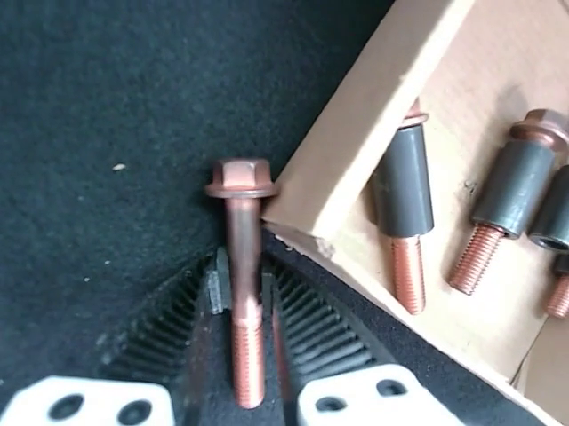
camera-to-bare copper bolt at pixel (x=242, y=214) distance (meters) = 0.116
camera-to-point at (x=521, y=110) distance (meters) = 0.160
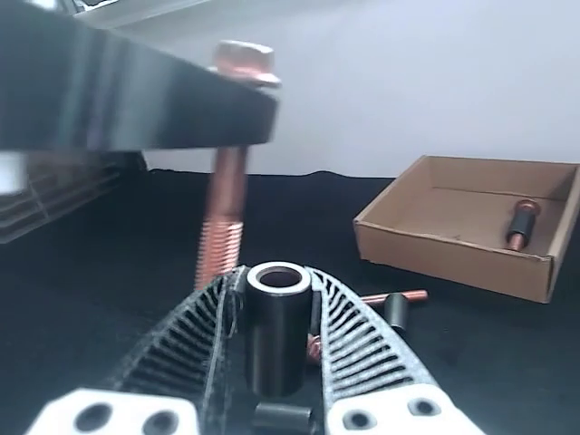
camera-to-point at (x=25, y=374) distance (meters) = 0.362
camera-to-black sleeve at pixel (x=276, y=336) distance (meters) = 0.122
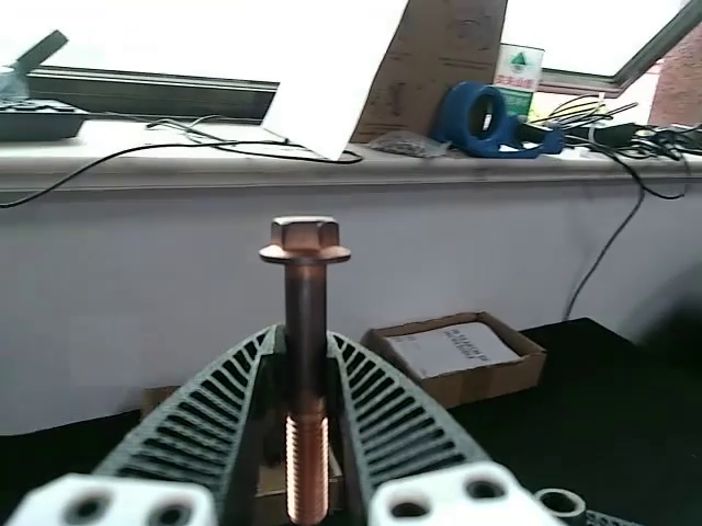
camera-to-bolt at pixel (x=305, y=351) distance (meters) = 0.124
camera-to-point at (x=22, y=377) distance (meters) = 0.443
